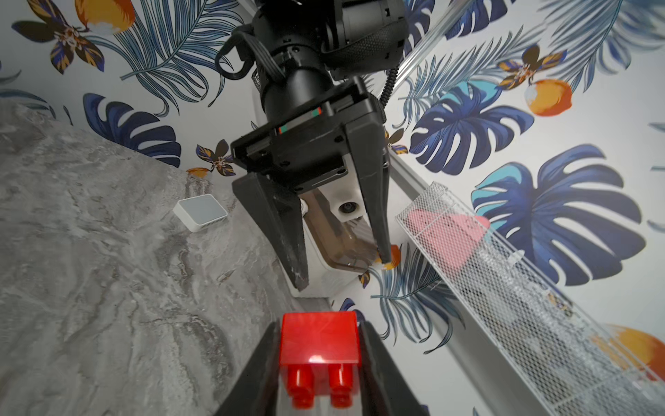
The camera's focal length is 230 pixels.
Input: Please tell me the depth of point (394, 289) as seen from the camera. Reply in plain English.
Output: The estimated depth of point (394, 289) from the camera is 60.0 centimetres.
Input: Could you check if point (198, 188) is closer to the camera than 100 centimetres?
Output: yes
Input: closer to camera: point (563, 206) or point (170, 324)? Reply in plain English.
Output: Measured from the camera, the closer of point (563, 206) and point (170, 324) is point (170, 324).
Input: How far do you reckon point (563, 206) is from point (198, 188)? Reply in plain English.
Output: The distance from point (563, 206) to point (198, 188) is 78.8 centimetres.
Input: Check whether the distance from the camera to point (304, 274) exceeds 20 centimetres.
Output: no
